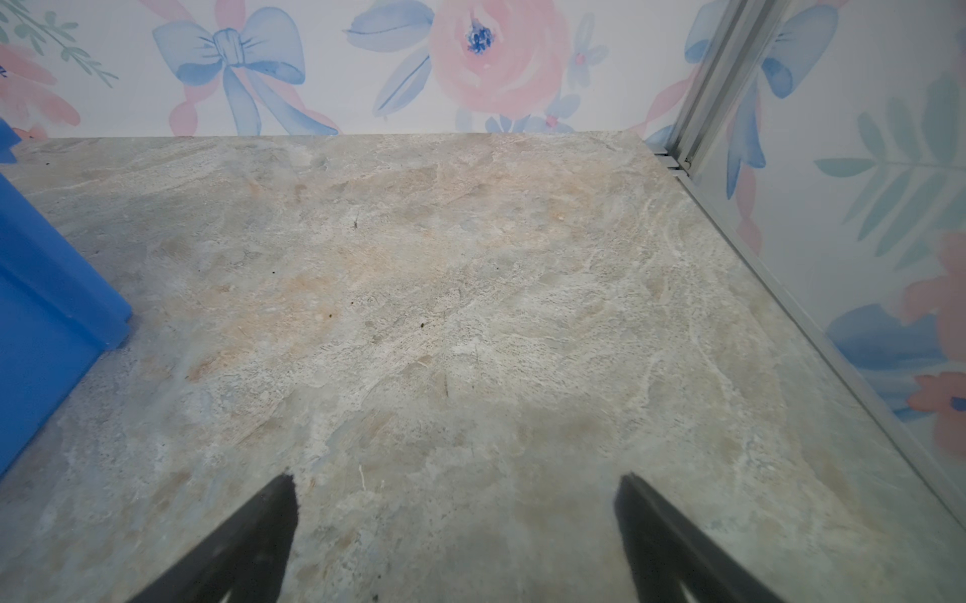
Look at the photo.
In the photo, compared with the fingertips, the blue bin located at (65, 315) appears higher.
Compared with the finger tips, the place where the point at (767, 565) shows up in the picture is lower.
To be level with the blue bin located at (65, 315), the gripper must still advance 0.10 meters.
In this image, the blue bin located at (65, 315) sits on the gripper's left.
